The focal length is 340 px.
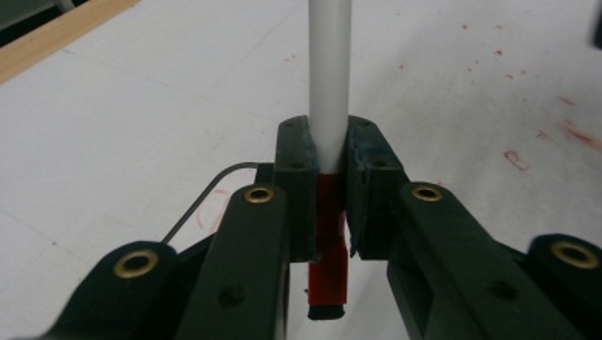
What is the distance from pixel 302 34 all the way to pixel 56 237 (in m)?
0.217

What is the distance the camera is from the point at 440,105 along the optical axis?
21.1cm

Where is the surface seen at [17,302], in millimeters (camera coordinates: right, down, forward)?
(-126, 59, 151)

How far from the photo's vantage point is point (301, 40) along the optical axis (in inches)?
10.56

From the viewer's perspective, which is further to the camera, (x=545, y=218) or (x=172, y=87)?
(x=172, y=87)

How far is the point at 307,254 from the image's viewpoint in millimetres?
84

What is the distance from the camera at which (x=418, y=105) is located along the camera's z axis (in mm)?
212

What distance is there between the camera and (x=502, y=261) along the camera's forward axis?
5.3cm

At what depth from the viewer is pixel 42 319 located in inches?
5.72

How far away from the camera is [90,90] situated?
24.4cm

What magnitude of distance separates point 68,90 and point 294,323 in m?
0.235

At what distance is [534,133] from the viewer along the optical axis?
191 millimetres

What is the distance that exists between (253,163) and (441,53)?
167 millimetres

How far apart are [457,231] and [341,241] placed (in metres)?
0.043

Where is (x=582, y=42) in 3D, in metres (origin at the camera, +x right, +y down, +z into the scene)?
(0.210, -0.095, 0.244)

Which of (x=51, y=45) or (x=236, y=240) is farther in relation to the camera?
(x=51, y=45)

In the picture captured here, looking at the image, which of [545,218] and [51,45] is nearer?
[545,218]
